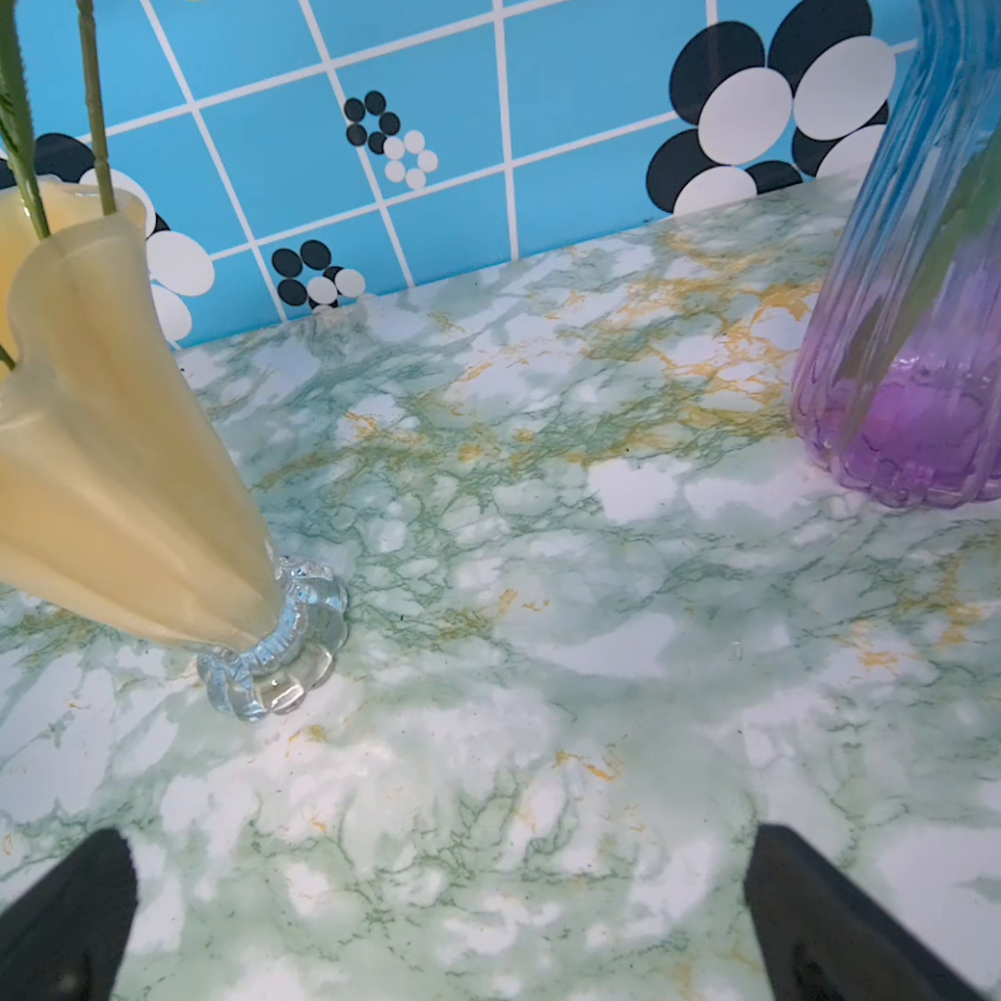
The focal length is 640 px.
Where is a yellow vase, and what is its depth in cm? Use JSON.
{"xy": [56, 474], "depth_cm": 19.6}
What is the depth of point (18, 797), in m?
0.359
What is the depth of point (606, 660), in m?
0.305
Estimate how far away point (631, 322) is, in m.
0.429
